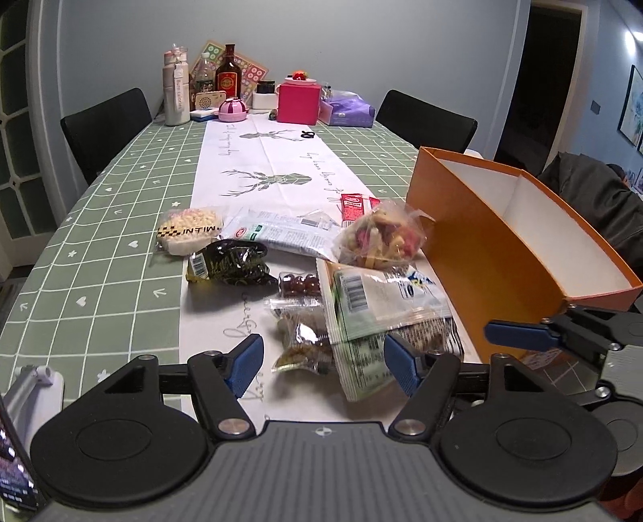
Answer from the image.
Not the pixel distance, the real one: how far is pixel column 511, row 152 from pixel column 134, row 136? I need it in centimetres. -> 325.6
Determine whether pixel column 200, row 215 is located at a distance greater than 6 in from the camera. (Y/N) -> Y
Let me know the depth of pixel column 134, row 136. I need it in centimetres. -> 70.6
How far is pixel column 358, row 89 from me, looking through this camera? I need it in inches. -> 40.8
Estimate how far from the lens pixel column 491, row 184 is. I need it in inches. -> 16.2
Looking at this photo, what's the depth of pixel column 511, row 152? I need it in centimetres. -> 254.1
